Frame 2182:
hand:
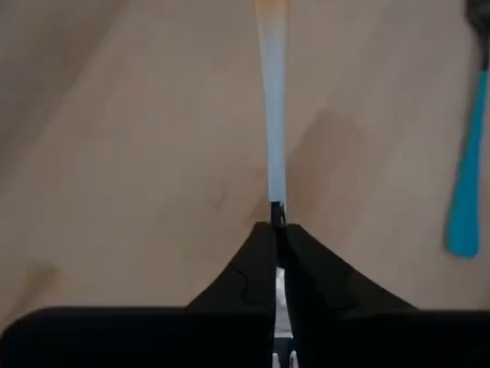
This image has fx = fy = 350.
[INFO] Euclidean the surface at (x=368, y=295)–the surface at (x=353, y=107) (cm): 13
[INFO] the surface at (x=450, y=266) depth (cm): 18
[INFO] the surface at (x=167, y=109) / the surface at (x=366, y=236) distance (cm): 12
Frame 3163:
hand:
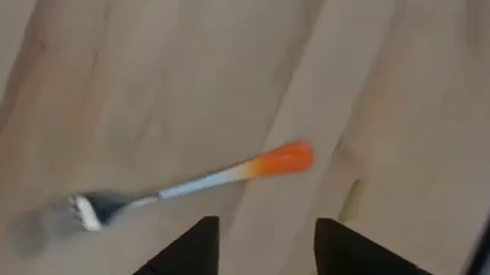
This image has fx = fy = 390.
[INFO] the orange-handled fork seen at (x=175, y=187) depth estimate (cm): 22
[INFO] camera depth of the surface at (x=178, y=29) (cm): 22
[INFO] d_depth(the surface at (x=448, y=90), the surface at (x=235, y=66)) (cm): 5
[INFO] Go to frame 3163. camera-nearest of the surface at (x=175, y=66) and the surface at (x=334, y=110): surface at (x=175, y=66)
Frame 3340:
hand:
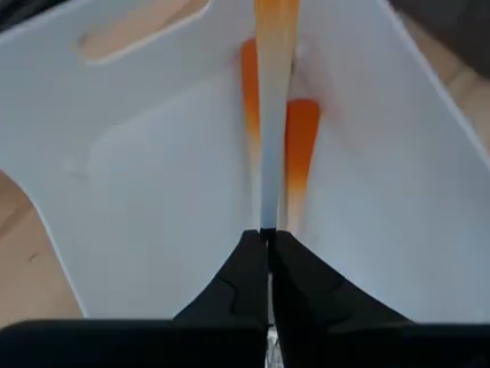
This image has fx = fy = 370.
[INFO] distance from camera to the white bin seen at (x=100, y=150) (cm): 19
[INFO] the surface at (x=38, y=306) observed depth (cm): 18
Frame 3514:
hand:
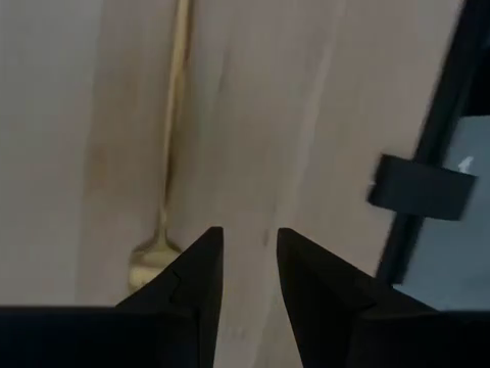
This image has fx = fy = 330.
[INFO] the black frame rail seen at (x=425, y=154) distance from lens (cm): 18
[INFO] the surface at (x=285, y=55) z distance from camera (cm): 15
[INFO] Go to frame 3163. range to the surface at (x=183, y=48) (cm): 22
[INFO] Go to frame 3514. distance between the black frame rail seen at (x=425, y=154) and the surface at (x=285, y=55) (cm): 10
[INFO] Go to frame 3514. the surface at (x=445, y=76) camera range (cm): 17
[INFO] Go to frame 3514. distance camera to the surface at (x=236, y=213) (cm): 16
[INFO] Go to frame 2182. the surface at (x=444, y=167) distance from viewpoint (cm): 18
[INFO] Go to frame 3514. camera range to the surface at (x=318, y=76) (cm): 15
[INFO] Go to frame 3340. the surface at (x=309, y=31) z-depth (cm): 20
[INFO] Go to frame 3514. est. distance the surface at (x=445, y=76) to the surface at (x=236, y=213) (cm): 13
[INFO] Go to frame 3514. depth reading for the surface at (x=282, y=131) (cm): 15
